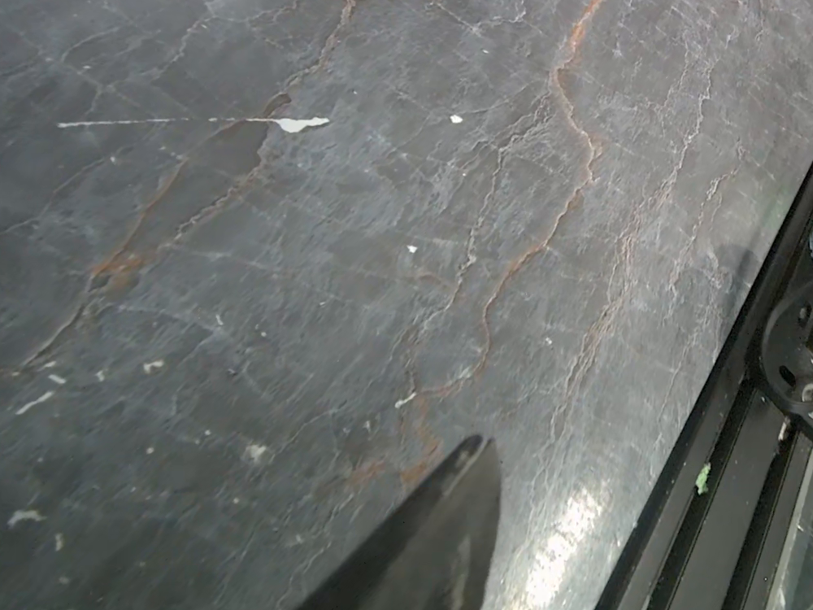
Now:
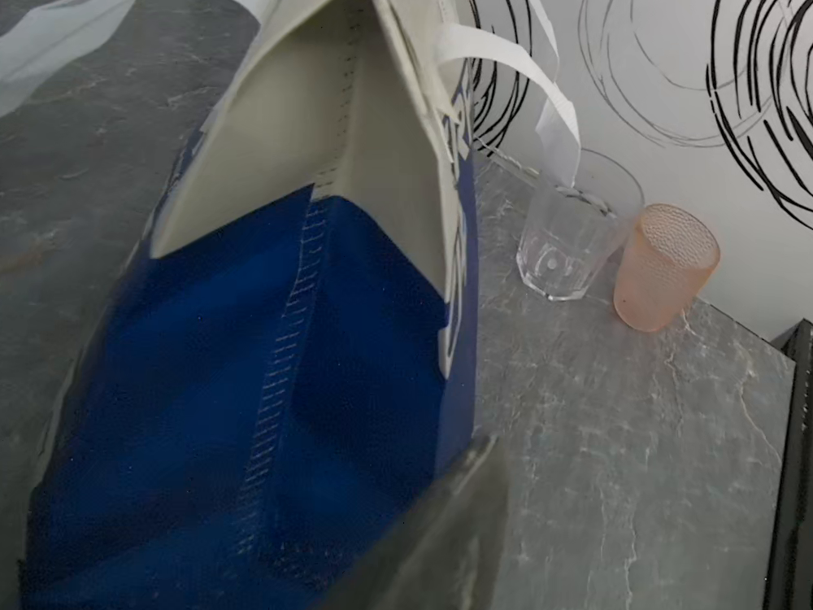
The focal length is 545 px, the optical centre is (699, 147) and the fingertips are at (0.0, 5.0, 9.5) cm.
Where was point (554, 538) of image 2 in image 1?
[644, 52]
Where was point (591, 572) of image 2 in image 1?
[672, 88]
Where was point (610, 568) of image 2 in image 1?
[687, 93]
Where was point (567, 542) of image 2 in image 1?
[655, 60]
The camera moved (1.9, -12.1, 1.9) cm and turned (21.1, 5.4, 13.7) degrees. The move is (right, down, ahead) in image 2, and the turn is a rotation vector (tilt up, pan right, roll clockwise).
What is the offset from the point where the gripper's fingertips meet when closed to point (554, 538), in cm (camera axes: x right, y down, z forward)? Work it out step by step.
Same point in image 1: (644, 52)
Lens distortion: small, but non-square pixels can throw off triangulation
Depth ≈ 29.9 cm
Right of the camera ≈ -8.0 cm
Down from the camera ≈ 20.1 cm
From the fingertips = (right, down, depth) - fingertips = (-8.0, 20.1, 29.9) - (0.0, 5.0, 9.5) = (-8.0, 15.1, 20.4) cm
Between the fingers? no
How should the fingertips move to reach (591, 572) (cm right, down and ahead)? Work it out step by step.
Same point in image 1: (672, 88)
Lens distortion: small, but non-square pixels can throw off triangulation
Depth ≈ 29.4 cm
Right of the camera ≈ -5.8 cm
Down from the camera ≈ 21.5 cm
From the fingertips = (right, down, depth) - fingertips = (-5.8, 21.5, 29.4) - (0.0, 5.0, 9.5) = (-5.8, 16.5, 19.9) cm
Between the fingers? no
